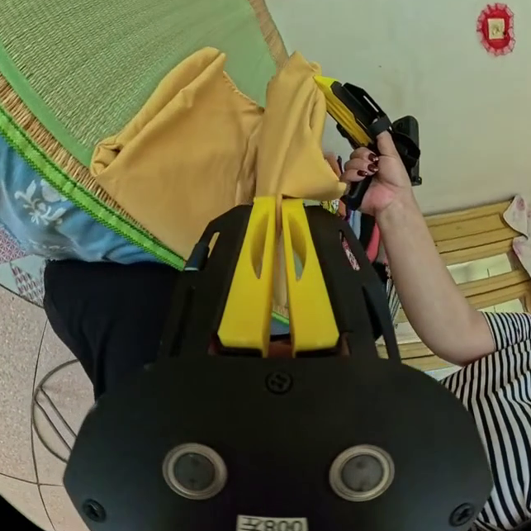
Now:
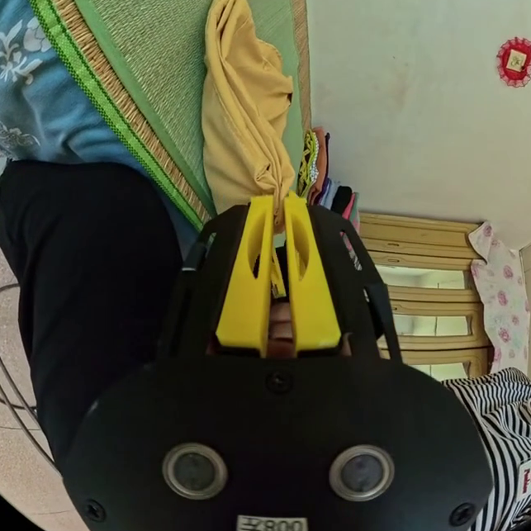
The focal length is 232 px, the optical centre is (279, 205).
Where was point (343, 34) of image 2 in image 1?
[327, 59]
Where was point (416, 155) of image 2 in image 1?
[430, 153]
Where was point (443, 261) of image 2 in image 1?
[485, 248]
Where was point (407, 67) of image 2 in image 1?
[396, 72]
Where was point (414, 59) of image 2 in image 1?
[400, 63]
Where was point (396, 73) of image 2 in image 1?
[388, 82]
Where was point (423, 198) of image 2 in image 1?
[449, 192]
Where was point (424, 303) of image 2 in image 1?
[477, 296]
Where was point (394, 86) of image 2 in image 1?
[389, 94]
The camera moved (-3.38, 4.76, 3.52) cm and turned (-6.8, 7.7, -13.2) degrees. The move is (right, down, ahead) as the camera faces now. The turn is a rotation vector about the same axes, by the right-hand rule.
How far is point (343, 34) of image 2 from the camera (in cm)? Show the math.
Same point in image 1: (327, 59)
Lens distortion: too large to triangulate
Depth ≈ 92.0 cm
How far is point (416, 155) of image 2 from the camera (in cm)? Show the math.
Same point in image 1: (430, 153)
Lens distortion: too large to triangulate
Depth ≈ 142.9 cm
